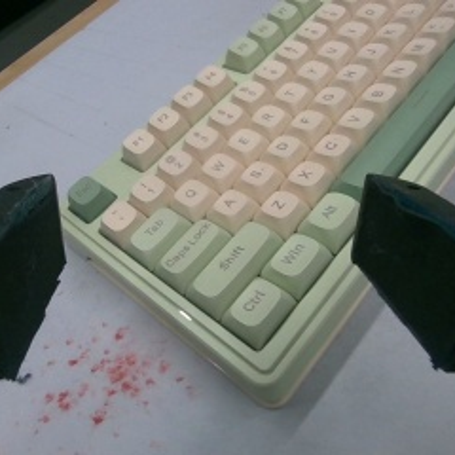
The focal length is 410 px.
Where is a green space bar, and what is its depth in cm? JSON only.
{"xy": [387, 154], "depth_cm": 16.7}
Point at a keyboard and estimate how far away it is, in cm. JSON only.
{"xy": [357, 90], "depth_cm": 19.7}
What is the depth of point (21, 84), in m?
0.397
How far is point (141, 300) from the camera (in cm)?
18.3
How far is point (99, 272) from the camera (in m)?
0.216
